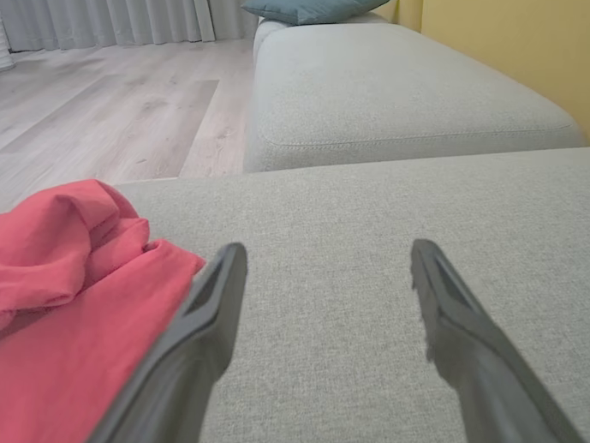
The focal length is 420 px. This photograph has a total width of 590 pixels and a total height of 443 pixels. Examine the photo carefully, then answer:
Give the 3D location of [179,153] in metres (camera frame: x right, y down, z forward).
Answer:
(-0.402, -0.238, 1.494)

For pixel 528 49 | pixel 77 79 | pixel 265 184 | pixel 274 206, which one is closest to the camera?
pixel 274 206

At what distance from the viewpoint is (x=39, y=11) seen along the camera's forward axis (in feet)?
11.220

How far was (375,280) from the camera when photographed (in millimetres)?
283

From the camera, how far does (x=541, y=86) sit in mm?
808

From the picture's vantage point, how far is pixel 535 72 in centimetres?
82.4

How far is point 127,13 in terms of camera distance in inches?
135.74

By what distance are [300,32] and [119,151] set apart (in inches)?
30.03

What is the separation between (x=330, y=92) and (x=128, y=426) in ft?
2.394

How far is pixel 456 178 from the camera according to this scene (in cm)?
40.9

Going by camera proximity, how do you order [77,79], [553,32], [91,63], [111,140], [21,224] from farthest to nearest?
[91,63] → [77,79] → [111,140] → [553,32] → [21,224]

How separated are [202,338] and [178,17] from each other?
3.910 metres

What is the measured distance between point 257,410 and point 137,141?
5.138ft

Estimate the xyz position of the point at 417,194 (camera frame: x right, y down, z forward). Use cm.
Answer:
(11.4, -2.5, 38.3)

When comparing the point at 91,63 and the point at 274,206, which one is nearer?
the point at 274,206

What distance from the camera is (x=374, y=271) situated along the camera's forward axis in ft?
0.957

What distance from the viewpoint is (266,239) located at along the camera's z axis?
34.0 centimetres

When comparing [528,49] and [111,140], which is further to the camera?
[111,140]

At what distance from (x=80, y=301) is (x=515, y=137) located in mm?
640

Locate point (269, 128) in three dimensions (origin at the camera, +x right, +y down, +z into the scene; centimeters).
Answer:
(-4.1, -15.2, 68.8)

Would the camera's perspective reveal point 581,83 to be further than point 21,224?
Yes

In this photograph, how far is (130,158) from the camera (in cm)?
148.9

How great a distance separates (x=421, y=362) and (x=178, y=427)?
188 millimetres
